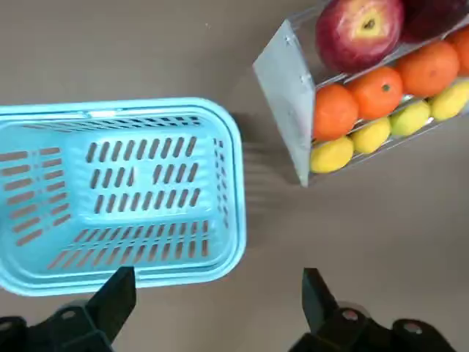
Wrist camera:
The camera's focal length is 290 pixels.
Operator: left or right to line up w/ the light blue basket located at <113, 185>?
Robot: Left
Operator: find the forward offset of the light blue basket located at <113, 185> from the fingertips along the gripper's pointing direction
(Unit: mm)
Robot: About 357 mm
